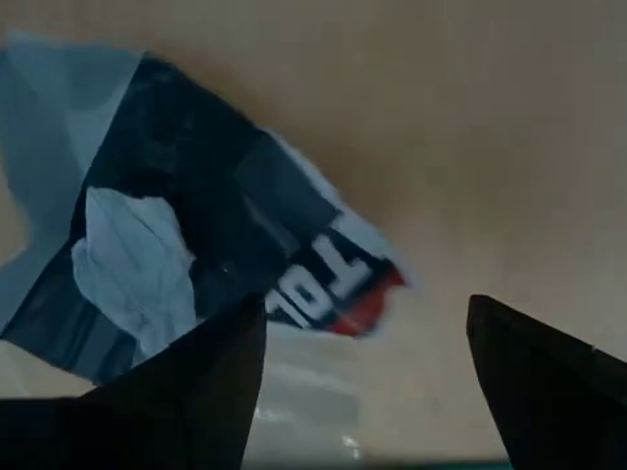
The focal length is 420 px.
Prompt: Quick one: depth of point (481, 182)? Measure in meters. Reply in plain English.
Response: Depth: 0.111 m.

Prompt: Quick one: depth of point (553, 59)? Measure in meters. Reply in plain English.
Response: Depth: 0.098 m.

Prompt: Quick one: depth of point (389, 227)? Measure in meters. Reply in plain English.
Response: Depth: 0.119 m.

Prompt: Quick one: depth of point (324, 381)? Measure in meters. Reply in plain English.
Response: Depth: 0.143 m.

